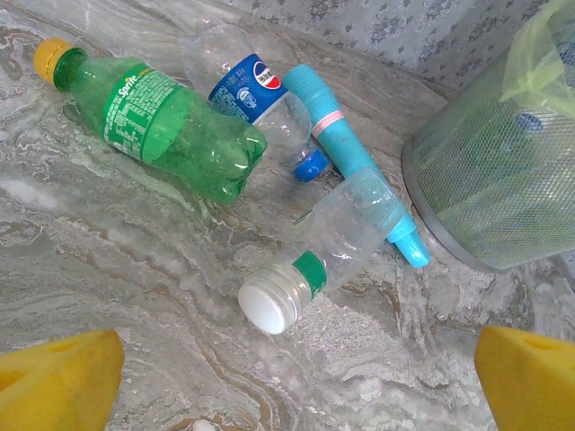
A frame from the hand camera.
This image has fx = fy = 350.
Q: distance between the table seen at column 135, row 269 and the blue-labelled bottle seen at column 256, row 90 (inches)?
6.4 in
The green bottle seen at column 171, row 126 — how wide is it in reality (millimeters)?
59 mm
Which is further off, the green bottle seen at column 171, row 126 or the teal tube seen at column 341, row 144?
the teal tube
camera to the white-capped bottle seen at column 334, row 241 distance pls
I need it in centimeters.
24.8 cm
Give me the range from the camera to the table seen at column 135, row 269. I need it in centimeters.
22.4 cm
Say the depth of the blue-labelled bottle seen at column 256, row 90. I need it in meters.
0.282 m
